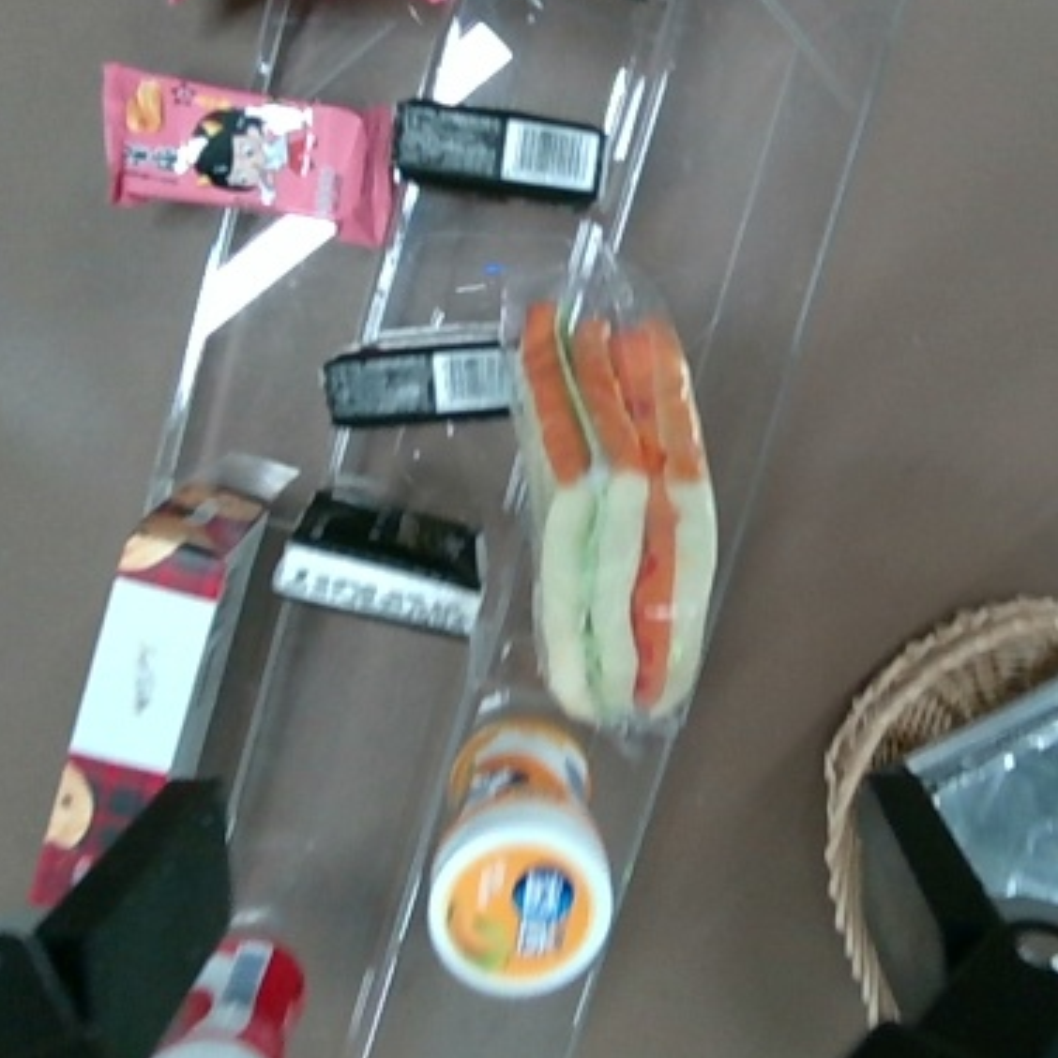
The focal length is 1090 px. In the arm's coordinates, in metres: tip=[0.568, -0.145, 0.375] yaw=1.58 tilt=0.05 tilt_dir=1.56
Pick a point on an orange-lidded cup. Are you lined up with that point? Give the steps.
Orange-lidded cup: pixel (519, 879)
Spot straight below the gripper: (561, 541)
Offset right in the picture ≈ -0.016 m
Offset up in the picture ≈ -0.104 m
Picture right, in the arm's axes = (cos(yaw), sin(yaw)) = (cos(1.58), sin(1.58)) = (-0.009, 1.000)
Picture up, in the arm's axes = (-sin(yaw), cos(yaw)) = (-1.000, -0.009)
Move = offset right × picture right + offset up × picture up = -0.016 × (-0.009, 1.000) + (-0.104) × (-1.000, -0.009) = (0.104, -0.015) m
Target = tip + move = (0.568, -0.145) + (0.104, -0.015) = (0.672, -0.160) m
Distance to move = √(0.104² + (-0.015)²) = 0.105 m
Lined up (within 0.02 m)? 0.105 ≥ 0.02, so no
